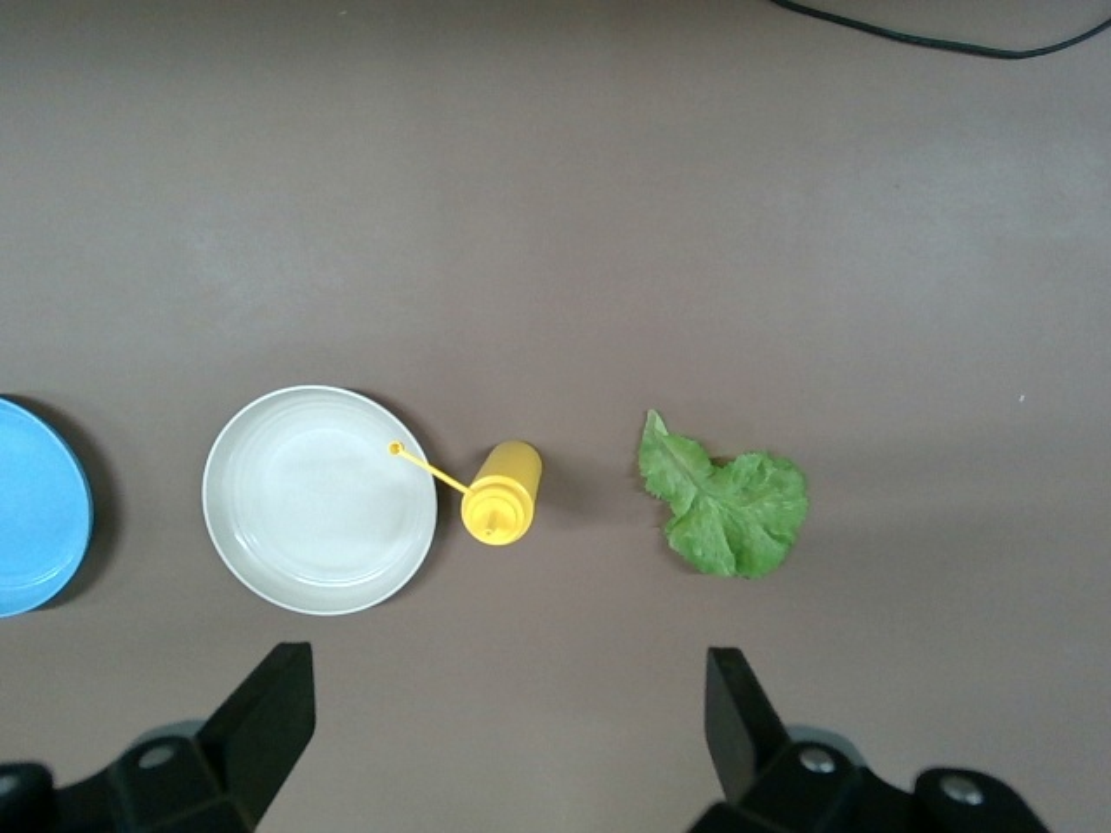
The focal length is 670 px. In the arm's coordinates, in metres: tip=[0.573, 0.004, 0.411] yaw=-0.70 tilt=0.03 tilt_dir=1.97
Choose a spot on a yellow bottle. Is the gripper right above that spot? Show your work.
Yellow bottle: at (499, 502)
Spot straight below the gripper: (557, 440)
Gap right in the picture ≈ -0.034 m
Gap up in the picture ≈ -0.020 m
Picture right, in the arm's axes = (cos(yaw), sin(yaw)) = (cos(-0.70), sin(-0.70)) = (0.765, -0.644)
Picture up, in the arm's axes = (-sin(yaw), cos(yaw)) = (0.644, 0.765)
Move = gap right × picture right + gap up × picture up = -0.034 × (0.765, -0.644) + (-0.020) × (0.644, 0.765) = (-0.039, 0.007) m
New position = tip + move = (0.573, 0.004) + (-0.039, 0.007) = (0.534, 0.011) m
Distance to move = √((-0.039)² + 0.007²) = 0.040 m
Lined up (within 0.02 m)? 0.040 ≥ 0.02, so no
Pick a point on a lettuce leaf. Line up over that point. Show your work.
Lettuce leaf: at (738, 512)
Spot straight below the gripper: (557, 440)
Gap right in the picture ≈ 0.152 m
Gap up in the picture ≈ -0.061 m
Picture right, in the arm's axes = (cos(yaw), sin(yaw)) = (cos(-0.70), sin(-0.70)) = (0.765, -0.644)
Picture up, in the arm's axes = (-sin(yaw), cos(yaw)) = (0.644, 0.765)
Move = gap right × picture right + gap up × picture up = 0.152 × (0.765, -0.644) + (-0.061) × (0.644, 0.765) = (0.077, -0.145) m
New position = tip + move = (0.573, 0.004) + (0.077, -0.145) = (0.650, -0.141) m
Distance to move = √(0.077² + (-0.145)²) = 0.164 m
Lined up before moving (within 0.02 m)? 0.164 ≥ 0.02, so no
